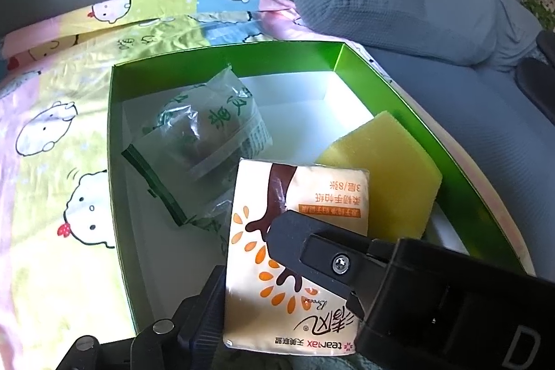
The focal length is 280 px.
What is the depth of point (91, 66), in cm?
26.0
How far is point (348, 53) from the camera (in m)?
0.229
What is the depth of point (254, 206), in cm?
10.4
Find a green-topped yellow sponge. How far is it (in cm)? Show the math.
Pixel: (403, 174)
Edges: (353, 130), (423, 230)
Span in pixels = √((423 − 353)² + (230 − 130)²) = 122 px
Actual span ≈ 6.5 cm
Depth = focal length × actual span / span in pixels = 280 × 6.5 / 122 = 14.9 cm
